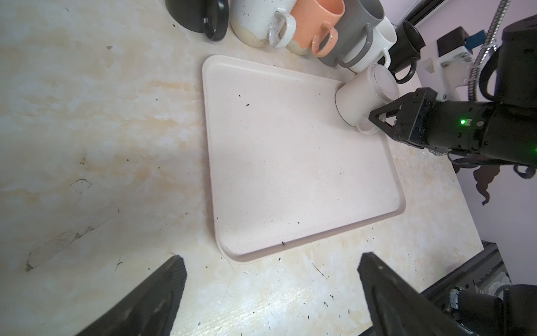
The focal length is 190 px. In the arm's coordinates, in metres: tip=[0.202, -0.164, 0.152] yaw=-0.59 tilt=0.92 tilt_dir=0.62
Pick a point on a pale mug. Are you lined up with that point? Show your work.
Pale mug: pixel (364, 96)
Where the gripper would land if it went straight down: (216, 252)
Offset right in the picture ≈ 0.223 m
Offset up in the picture ≈ 0.233 m
Picture right, in the arm's axes = (cos(yaw), sin(yaw)) = (cos(-0.59), sin(-0.59)) = (0.831, -0.556)
Picture up, in the arm's axes = (-sin(yaw), cos(yaw)) = (0.556, 0.831)
Move = offset right · picture right + offset up · picture up = 0.223 · (0.831, -0.556) + 0.233 · (0.556, 0.831) = (0.315, 0.070) m
New position = tip + move = (0.202, -0.164) + (0.315, 0.070) = (0.517, -0.094) m
Distance to move = √(0.315² + 0.070²) = 0.323 m
Lined up (within 0.02 m)? 0.323 ≥ 0.02, so no
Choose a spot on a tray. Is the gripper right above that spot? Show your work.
Tray: pixel (290, 174)
Where the gripper would land if it went straight down: (216, 252)
Offset right in the picture ≈ 0.101 m
Offset up in the picture ≈ 0.099 m
Picture right, in the arm's axes = (cos(yaw), sin(yaw)) = (cos(-0.59), sin(-0.59)) = (0.831, -0.556)
Picture up, in the arm's axes = (-sin(yaw), cos(yaw)) = (0.556, 0.831)
Move = offset right · picture right + offset up · picture up = 0.101 · (0.831, -0.556) + 0.099 · (0.556, 0.831) = (0.139, 0.026) m
New position = tip + move = (0.202, -0.164) + (0.139, 0.026) = (0.341, -0.138) m
Distance to move = √(0.139² + 0.026²) = 0.141 m
Lined up (within 0.02 m)? 0.141 ≥ 0.02, so no
